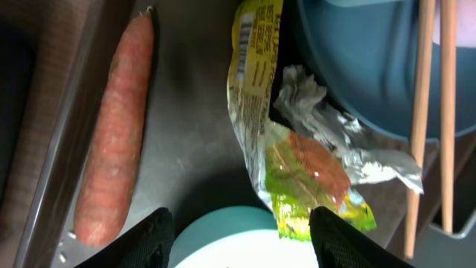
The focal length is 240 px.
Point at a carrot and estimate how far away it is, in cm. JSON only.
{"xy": [105, 197], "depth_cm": 12.6}
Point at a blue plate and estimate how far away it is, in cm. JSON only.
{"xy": [355, 40], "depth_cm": 16.7}
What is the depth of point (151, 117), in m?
0.147
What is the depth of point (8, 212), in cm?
14.2
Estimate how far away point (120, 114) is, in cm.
12.2
